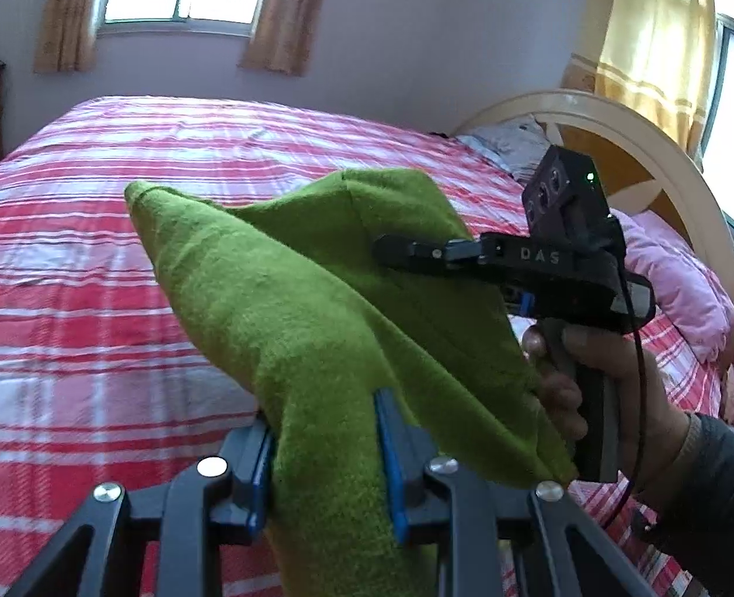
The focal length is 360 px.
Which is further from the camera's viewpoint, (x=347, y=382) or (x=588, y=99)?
(x=588, y=99)

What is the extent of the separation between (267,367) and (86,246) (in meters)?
0.305

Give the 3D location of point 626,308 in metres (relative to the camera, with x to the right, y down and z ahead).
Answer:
(0.152, 0.004, 0.167)

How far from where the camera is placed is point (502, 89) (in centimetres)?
171.7

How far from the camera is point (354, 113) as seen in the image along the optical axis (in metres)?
2.146

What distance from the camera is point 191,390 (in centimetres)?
20.2

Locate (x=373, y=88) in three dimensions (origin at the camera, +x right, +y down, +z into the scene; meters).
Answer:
(0.077, -1.392, 2.080)

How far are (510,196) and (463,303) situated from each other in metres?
0.915

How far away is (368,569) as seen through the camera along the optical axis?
0.225 feet

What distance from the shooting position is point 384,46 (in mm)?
1918

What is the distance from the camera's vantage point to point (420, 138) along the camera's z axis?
4.631 feet

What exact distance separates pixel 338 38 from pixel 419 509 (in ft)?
7.889

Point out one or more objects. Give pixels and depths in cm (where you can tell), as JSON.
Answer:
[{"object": "curtains", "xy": [652, 33]}, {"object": "bedspread", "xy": [45, 284], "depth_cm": 21.1}, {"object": "moss-green knit cloth", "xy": [314, 331], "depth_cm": 10.6}, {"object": "pillow", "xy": [681, 284]}]

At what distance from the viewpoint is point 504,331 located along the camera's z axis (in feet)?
0.624

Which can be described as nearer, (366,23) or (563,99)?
(563,99)

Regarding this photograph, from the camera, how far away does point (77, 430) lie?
0.146 m

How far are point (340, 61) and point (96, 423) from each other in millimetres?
2340

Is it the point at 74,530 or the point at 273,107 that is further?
the point at 273,107
